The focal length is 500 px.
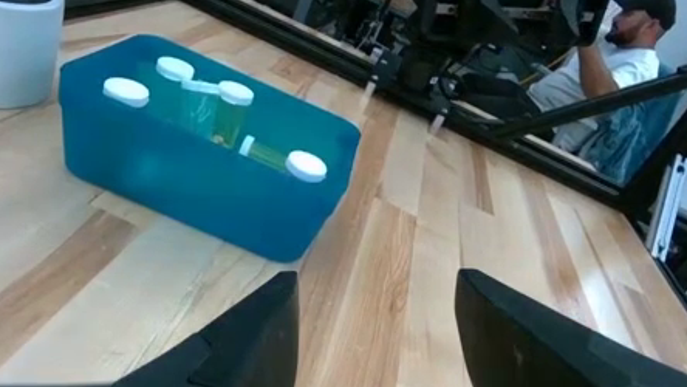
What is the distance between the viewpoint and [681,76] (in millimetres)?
648

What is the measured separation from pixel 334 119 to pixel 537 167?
442 mm

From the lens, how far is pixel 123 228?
12.10 inches

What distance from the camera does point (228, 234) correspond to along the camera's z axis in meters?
0.333

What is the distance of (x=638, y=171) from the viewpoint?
73.0 cm

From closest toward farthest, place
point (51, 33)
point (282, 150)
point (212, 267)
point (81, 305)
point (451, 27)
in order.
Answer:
point (81, 305) < point (212, 267) < point (51, 33) < point (282, 150) < point (451, 27)

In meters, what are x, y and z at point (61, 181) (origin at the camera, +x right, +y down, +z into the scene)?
(-0.181, -0.007, 0.318)

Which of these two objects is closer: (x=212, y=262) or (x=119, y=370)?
(x=119, y=370)

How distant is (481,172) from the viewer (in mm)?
645

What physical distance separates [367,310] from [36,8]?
0.977 ft

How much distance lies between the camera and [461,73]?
0.742 metres

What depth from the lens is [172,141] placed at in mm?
299

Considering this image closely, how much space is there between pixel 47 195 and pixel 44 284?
73 millimetres

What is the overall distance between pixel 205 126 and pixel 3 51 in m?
0.138

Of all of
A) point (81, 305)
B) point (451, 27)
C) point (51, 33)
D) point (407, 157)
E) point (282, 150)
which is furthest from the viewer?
point (407, 157)

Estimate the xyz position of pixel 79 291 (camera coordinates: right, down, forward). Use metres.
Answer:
(-0.138, 0.051, 0.258)

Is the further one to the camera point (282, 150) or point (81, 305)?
point (282, 150)

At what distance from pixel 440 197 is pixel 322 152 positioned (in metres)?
0.170

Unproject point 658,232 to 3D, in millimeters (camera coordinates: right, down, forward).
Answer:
(422, 53, 670)

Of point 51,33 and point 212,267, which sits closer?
point 212,267

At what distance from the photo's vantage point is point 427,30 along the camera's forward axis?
0.532 metres

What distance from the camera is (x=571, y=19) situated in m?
0.499

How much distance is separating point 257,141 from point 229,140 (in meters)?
0.035
